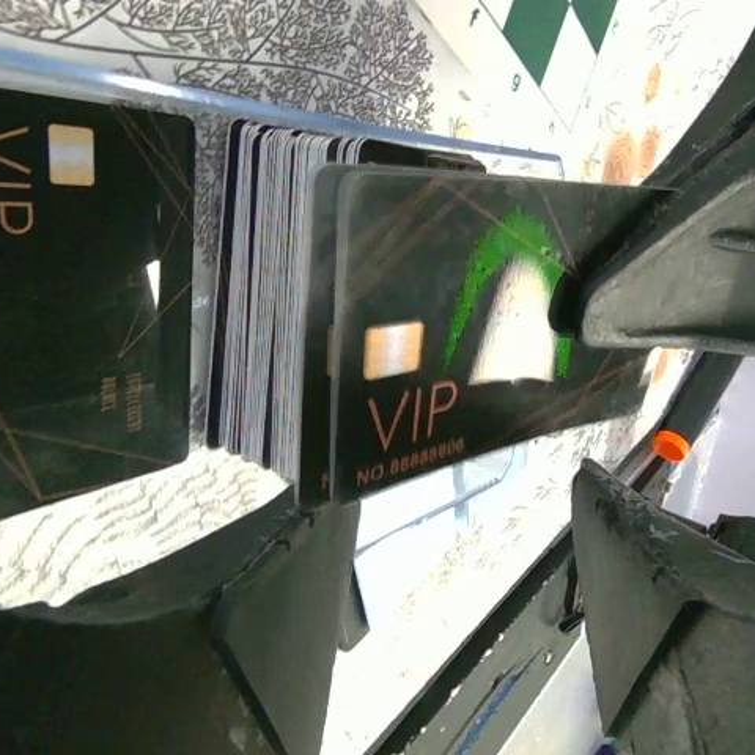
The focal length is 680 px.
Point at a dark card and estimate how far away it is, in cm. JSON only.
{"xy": [51, 176], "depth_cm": 13.0}
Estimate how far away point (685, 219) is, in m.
0.133
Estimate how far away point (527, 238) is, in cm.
12.5
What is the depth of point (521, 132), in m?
0.273
